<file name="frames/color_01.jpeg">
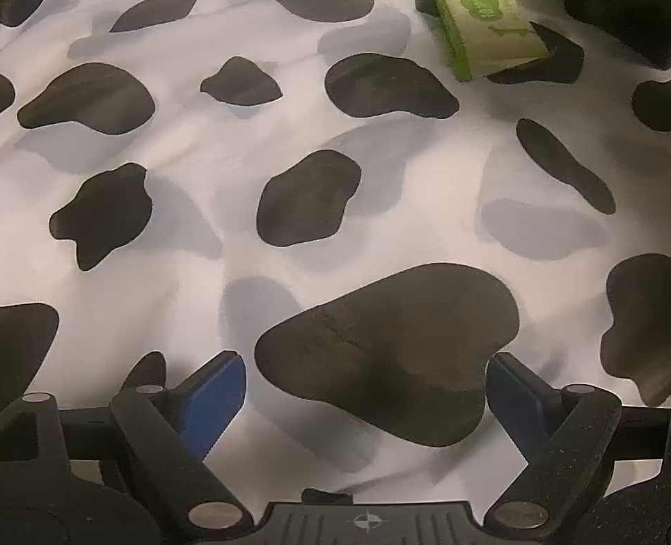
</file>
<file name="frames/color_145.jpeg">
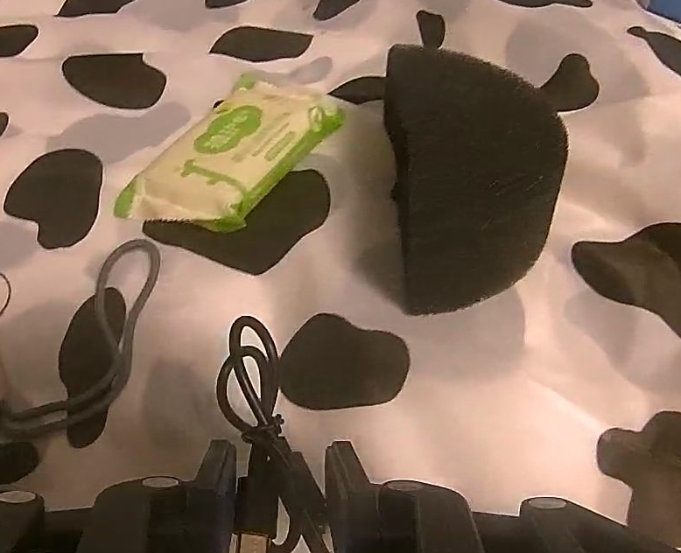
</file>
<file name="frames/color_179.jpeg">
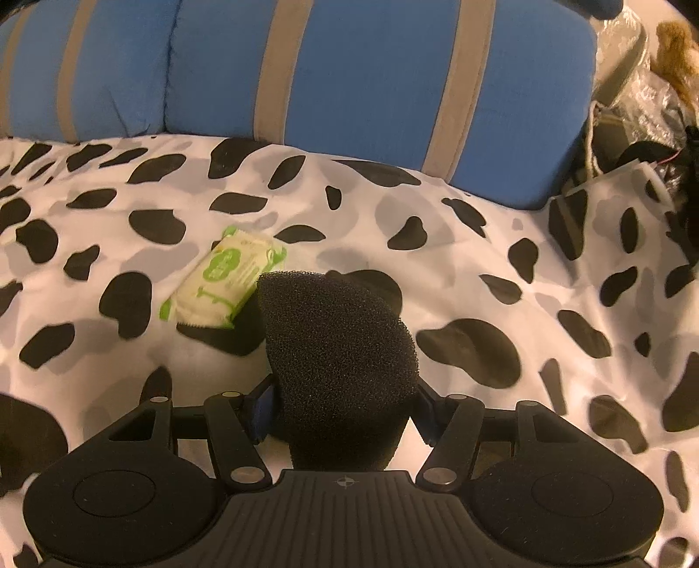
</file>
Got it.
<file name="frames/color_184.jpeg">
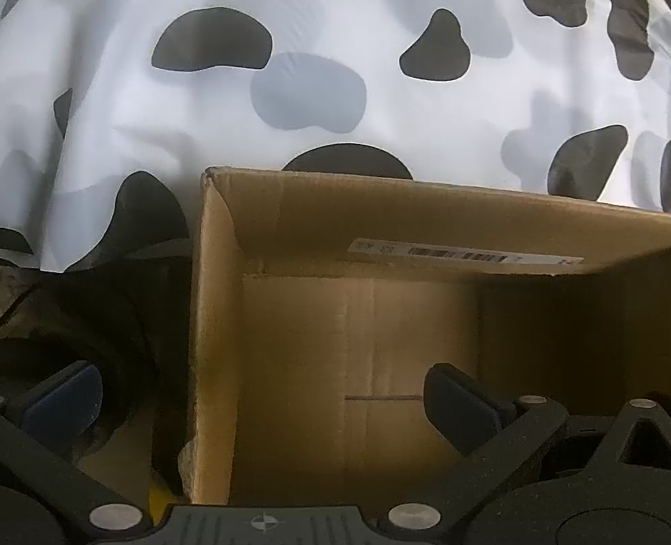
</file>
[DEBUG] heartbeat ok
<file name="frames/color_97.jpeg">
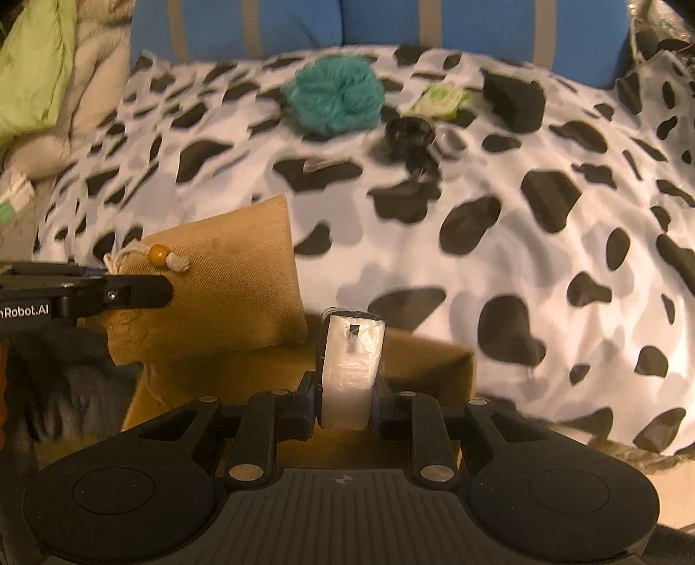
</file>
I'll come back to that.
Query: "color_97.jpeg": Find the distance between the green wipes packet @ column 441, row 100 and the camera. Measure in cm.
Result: 36.8
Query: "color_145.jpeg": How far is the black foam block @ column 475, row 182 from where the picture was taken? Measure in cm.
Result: 21.9
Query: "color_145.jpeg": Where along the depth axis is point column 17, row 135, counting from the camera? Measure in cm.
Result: 33.4
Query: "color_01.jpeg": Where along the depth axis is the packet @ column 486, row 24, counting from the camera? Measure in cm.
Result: 28.0
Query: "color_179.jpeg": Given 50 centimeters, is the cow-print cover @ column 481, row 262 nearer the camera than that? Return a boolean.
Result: true
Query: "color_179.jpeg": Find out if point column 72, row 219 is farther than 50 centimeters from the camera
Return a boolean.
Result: false
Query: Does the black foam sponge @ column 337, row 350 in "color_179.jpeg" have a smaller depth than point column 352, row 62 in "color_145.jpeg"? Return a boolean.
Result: true
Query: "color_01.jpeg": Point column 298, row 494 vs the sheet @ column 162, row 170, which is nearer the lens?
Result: point column 298, row 494
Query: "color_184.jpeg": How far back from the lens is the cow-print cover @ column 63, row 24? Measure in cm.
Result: 16.7
